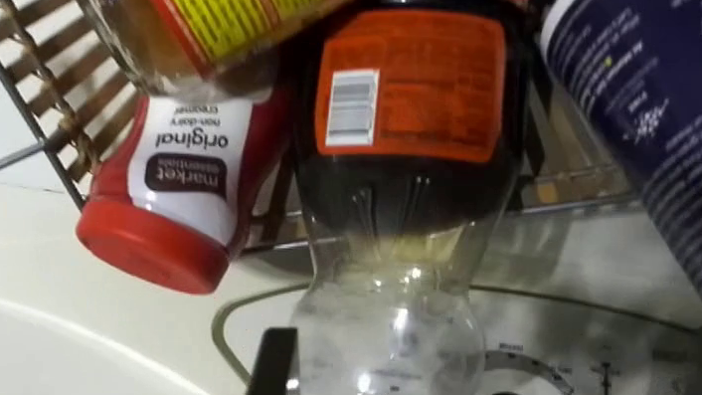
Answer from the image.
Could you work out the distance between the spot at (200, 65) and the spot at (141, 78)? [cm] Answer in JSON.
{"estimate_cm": 2.9}
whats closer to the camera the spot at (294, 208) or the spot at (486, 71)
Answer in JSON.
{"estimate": "spot at (486, 71)"}
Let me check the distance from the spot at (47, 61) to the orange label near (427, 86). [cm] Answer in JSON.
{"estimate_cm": 16.7}
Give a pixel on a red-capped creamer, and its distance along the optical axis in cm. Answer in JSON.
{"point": [169, 188], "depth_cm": 29.2}
